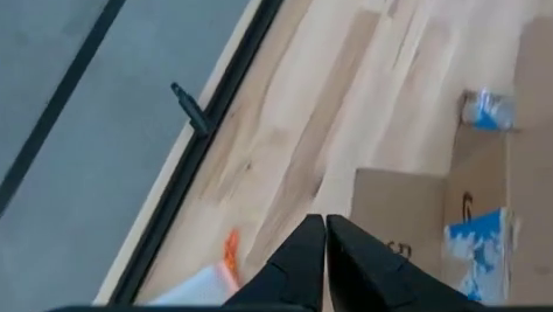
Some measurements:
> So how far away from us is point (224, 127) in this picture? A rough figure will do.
0.47 m
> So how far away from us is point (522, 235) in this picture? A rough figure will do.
0.26 m
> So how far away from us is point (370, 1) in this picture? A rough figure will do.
0.49 m
